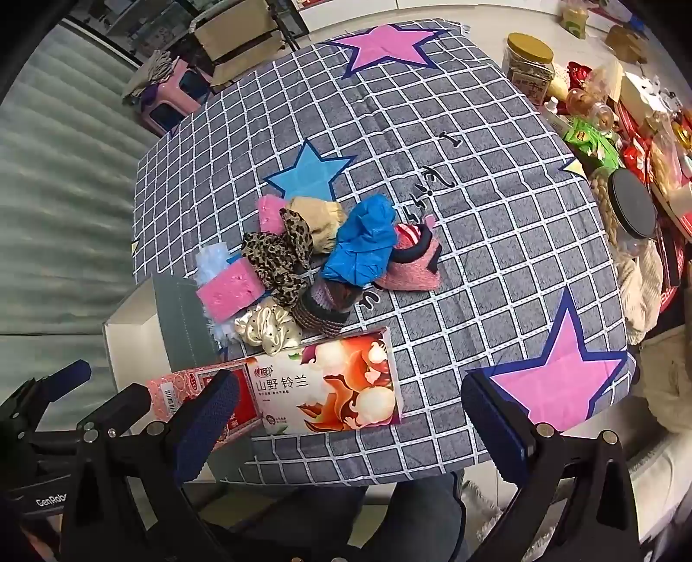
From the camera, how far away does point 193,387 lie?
0.197m

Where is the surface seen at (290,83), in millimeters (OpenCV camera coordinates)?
(-106, -387, 366)

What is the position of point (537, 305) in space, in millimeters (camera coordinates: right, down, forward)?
(219, 12, 254)

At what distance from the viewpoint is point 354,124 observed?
12.93 inches

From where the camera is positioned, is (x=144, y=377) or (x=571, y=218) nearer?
(x=571, y=218)

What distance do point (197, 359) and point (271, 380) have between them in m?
0.131

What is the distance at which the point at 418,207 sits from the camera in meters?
0.299

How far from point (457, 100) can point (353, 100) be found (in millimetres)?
159

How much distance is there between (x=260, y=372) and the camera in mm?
266

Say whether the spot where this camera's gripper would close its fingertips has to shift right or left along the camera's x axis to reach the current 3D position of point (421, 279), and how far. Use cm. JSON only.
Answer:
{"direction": "right", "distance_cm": 7.4}

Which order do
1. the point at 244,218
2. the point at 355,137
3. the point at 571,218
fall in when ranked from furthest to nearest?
the point at 244,218 > the point at 355,137 > the point at 571,218

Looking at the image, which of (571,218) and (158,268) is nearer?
(571,218)

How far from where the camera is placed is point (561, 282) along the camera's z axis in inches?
9.67

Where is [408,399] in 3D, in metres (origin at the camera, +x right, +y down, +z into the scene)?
(0.068, 0.120, 0.285)

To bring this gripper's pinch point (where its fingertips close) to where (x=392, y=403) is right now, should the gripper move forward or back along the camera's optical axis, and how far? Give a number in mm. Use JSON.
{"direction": "forward", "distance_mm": 102}

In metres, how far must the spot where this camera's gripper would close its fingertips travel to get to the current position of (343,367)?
0.117

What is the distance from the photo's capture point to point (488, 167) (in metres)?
0.276

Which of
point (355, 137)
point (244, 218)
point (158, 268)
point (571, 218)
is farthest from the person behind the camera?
point (158, 268)

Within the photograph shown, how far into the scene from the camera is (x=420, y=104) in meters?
0.304

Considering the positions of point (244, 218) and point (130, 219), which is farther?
point (130, 219)

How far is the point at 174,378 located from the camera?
195 millimetres

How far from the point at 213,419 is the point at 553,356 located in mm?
333

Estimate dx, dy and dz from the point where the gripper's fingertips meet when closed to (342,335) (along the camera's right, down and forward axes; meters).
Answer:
(-0.008, 0.011, 0.181)

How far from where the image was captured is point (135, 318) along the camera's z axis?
0.377 metres

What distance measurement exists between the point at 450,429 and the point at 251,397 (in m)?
0.228

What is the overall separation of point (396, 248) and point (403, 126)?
0.192 metres

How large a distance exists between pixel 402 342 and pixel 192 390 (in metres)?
0.223
